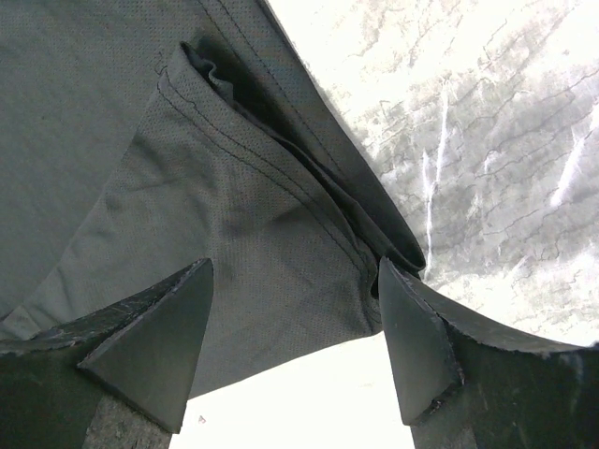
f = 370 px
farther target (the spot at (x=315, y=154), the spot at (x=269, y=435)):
spot at (x=269, y=435)
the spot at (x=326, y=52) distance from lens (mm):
134
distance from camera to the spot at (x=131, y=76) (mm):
159
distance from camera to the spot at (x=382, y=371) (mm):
191
